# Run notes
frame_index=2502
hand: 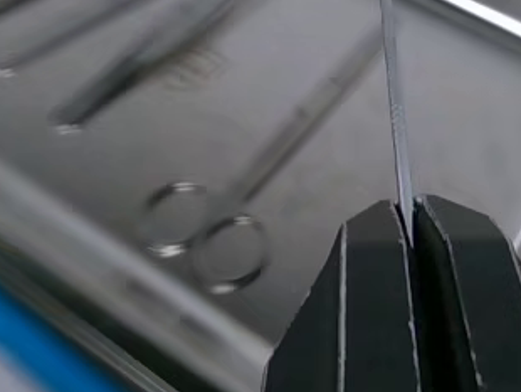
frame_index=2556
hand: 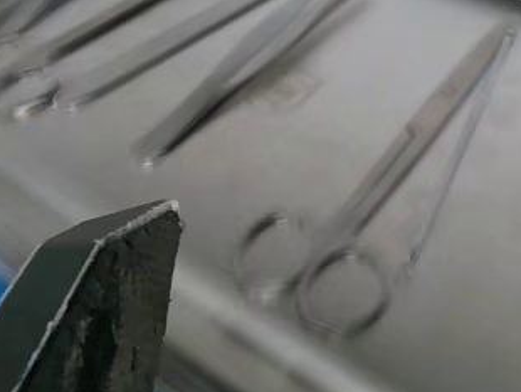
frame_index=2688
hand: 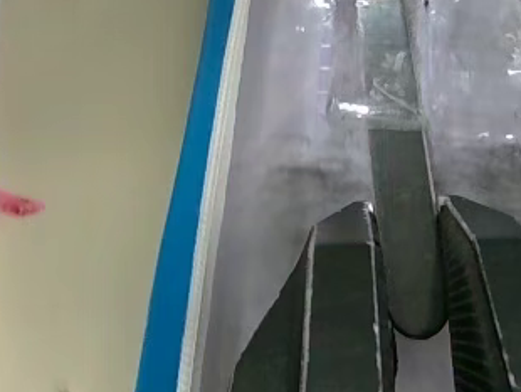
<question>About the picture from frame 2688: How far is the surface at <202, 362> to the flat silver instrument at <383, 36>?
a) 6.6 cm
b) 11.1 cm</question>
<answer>a</answer>
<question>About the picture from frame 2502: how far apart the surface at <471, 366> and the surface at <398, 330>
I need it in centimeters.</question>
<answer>0.7 cm.</answer>
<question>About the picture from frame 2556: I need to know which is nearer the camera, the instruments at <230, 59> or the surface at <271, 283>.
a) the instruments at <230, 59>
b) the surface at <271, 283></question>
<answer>b</answer>
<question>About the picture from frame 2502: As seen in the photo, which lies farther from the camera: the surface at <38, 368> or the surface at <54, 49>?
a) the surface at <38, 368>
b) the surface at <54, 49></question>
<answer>b</answer>
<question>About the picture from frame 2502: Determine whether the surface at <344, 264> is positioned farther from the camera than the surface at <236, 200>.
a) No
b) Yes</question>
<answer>a</answer>
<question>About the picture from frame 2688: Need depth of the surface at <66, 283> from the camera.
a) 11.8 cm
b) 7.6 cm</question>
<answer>a</answer>
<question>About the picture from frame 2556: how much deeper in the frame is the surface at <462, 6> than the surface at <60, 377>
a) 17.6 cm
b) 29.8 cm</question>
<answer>a</answer>
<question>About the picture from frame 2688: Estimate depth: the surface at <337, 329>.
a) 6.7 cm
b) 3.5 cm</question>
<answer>a</answer>
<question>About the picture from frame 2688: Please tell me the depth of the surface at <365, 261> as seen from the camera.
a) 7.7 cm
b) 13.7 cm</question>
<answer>a</answer>
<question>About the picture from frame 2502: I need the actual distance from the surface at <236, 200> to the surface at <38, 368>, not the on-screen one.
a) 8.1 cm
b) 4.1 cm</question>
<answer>a</answer>
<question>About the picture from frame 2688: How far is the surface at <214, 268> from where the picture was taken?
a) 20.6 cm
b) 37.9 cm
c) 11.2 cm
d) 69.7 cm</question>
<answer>c</answer>
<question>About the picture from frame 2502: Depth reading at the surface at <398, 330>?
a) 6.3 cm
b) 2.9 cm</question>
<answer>a</answer>
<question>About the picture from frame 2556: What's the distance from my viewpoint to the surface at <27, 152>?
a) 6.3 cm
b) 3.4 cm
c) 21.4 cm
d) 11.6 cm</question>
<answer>c</answer>
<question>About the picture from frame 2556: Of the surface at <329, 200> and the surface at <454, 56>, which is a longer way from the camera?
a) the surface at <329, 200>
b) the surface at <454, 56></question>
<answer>b</answer>
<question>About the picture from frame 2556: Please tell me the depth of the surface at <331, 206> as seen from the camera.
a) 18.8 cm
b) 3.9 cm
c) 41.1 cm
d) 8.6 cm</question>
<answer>a</answer>
